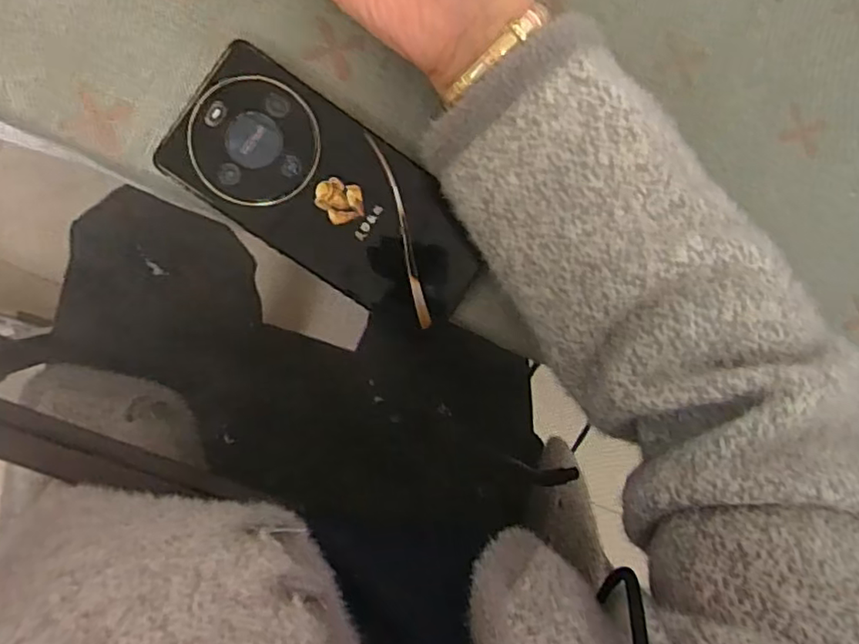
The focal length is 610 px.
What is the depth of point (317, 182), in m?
0.304
